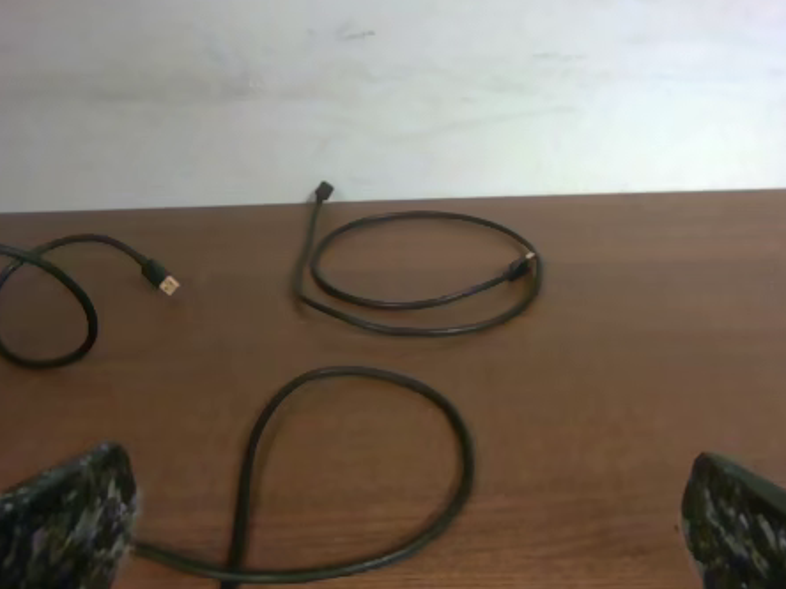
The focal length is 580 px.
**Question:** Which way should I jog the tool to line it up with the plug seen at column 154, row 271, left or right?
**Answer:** Left.

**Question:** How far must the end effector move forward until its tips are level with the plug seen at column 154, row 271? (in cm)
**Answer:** 34.8 cm.

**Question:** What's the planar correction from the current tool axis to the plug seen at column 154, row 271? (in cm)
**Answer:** 21.6 cm left / 13.0 cm down.

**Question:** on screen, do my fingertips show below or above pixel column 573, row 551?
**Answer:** Above.

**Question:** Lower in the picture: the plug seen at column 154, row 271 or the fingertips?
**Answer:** The fingertips.

